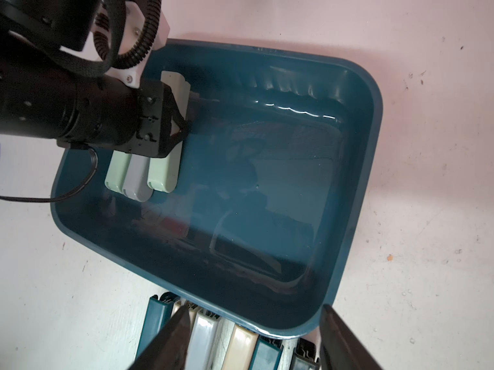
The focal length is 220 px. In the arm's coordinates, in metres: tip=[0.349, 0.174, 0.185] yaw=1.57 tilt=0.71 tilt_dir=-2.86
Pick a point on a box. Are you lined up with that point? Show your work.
Box: pixel (369, 141)
Spot straight below the gripper: (292, 271)
Gap right in the image ≈ 0.076 m
Gap up in the image ≈ 0.111 m
Image right, in the arm's axes = (cos(yaw), sin(yaw)) = (cos(1.57), sin(1.57)) = (0.001, 1.000)
Image up, in the arm's axes = (-sin(yaw), cos(yaw)) = (-1.000, 0.001)
Move = gap right * image right + gap up * image up = 0.076 * (0.001, 1.000) + 0.111 * (-1.000, 0.001) = (-0.111, 0.076) m
New position = tip + move = (0.349, 0.174) + (-0.111, 0.076) = (0.238, 0.250) m
Distance to move = sqrt((-0.111)^2 + 0.076^2) = 0.135 m
Lined up (within 0.02 m)? 0.135 >= 0.02, so no
